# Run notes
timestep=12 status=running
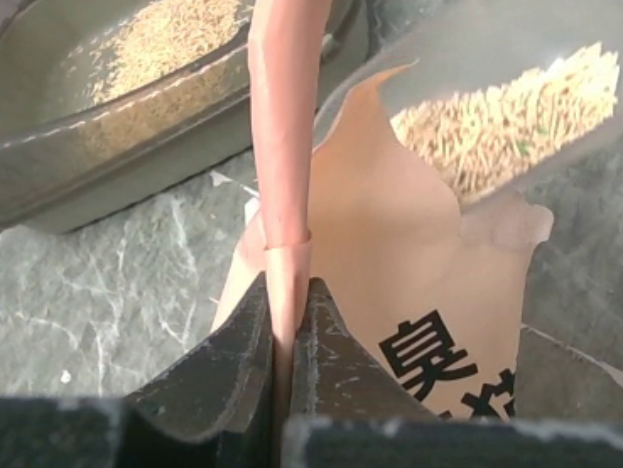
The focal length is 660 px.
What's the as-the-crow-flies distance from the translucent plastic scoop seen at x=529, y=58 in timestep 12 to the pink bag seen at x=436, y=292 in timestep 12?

7.3 centimeters

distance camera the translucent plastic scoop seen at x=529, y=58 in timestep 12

18.9 centimeters

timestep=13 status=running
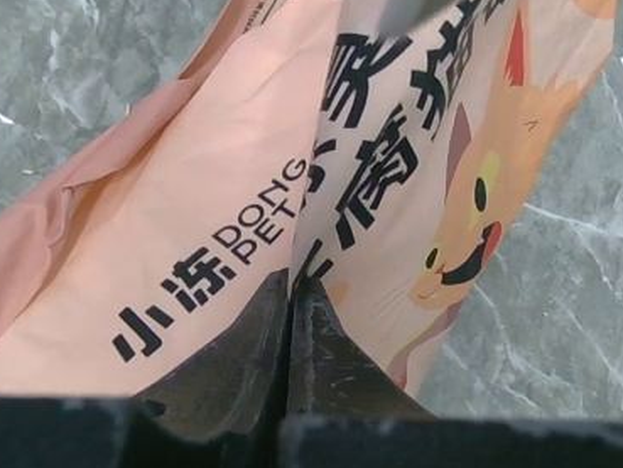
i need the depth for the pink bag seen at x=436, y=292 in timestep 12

18.6 centimeters

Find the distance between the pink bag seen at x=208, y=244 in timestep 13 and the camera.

16.8 centimeters

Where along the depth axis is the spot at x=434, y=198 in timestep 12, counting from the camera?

18.5 centimeters

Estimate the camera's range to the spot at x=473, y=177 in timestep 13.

18.8 centimeters

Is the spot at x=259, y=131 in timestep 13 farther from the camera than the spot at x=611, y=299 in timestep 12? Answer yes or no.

no

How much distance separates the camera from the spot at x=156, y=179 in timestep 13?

17.7 centimeters

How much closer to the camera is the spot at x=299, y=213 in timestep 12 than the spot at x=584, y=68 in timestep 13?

8.5 centimeters

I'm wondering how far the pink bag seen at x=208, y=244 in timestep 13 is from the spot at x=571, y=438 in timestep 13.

14.0 centimeters

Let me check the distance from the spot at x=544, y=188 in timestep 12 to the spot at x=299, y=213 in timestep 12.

26.8 centimeters

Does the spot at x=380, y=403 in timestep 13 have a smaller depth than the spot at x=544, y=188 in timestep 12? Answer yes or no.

yes

